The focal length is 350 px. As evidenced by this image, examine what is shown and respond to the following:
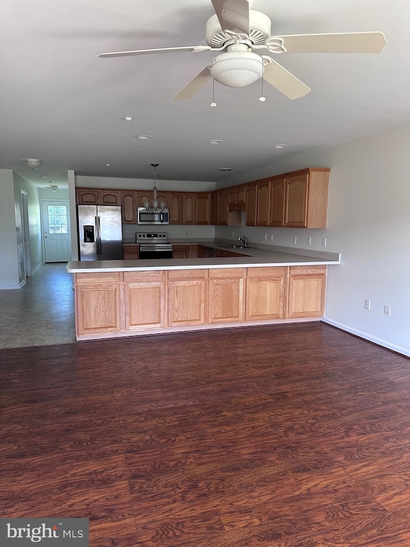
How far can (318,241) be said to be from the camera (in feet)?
16.0

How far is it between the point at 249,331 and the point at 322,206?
1892 mm

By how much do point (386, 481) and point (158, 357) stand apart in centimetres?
221

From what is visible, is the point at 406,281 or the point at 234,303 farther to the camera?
the point at 234,303

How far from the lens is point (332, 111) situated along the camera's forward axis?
3.12m

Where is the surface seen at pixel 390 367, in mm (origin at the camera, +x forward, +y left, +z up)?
(3336, -1762, -889)

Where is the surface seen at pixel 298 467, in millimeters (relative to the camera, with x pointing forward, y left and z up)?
(1948, -517, -1074)

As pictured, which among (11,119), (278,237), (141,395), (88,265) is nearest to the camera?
(141,395)

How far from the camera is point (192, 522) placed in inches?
61.8

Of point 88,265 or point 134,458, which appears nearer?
point 134,458

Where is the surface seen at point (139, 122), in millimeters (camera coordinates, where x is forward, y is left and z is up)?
(3473, 643, 1489)

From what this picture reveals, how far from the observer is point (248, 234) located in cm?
695

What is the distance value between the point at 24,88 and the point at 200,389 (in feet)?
8.73

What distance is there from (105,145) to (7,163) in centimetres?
260

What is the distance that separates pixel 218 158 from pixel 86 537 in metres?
4.85

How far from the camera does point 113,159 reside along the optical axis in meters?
5.38

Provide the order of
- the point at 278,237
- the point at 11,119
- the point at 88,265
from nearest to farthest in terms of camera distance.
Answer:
the point at 11,119 → the point at 88,265 → the point at 278,237

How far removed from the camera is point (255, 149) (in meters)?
4.78

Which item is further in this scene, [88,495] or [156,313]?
[156,313]

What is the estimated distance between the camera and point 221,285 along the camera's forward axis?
4.38 meters

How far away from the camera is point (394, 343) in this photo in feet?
12.3

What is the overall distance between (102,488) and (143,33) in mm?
2376

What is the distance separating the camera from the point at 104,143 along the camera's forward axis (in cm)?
435
